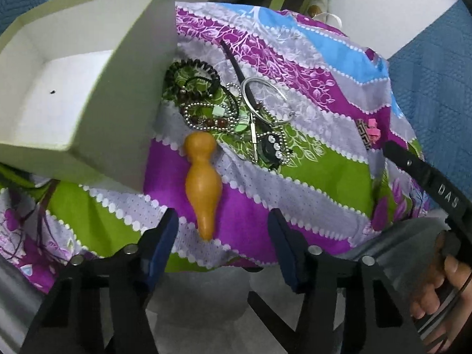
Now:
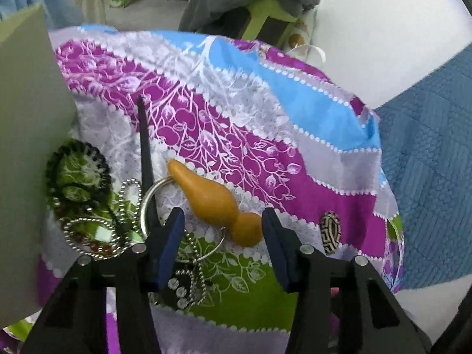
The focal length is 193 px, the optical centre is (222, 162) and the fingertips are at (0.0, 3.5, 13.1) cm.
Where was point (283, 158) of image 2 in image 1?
[322, 77]
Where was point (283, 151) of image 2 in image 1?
[321, 73]
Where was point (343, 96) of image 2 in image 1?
[357, 46]
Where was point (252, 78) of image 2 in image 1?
[293, 31]
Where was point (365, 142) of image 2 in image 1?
[377, 74]
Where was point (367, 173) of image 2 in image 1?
[382, 95]
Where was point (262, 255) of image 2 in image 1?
[321, 138]
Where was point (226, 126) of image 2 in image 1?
[281, 59]
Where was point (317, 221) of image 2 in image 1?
[353, 118]
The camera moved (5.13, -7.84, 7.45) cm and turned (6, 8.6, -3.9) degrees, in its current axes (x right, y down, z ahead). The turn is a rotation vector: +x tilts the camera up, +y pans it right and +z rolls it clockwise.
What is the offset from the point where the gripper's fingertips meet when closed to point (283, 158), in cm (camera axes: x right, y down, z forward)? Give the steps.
In image 1: (322, 77)
Lens distortion: too large to triangulate
Depth ≈ 17.2 cm
Right of the camera ≈ 5.6 cm
Down from the camera ≈ -0.4 cm
From the fingertips = (right, down, depth) - fingertips = (5.6, -0.4, 17.2) - (0.0, 3.5, 13.1) = (5.6, -3.9, 4.1) cm
Between the fingers? no
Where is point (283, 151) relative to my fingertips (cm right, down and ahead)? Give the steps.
In image 1: (321, 73)
Lens distortion: too large to triangulate
Depth ≈ 17.2 cm
Right of the camera ≈ 5.6 cm
Down from the camera ≈ -1.0 cm
From the fingertips = (right, down, depth) - fingertips = (5.6, -1.0, 17.2) - (0.0, 3.5, 13.1) = (5.6, -4.5, 4.1) cm
Between the fingers? no
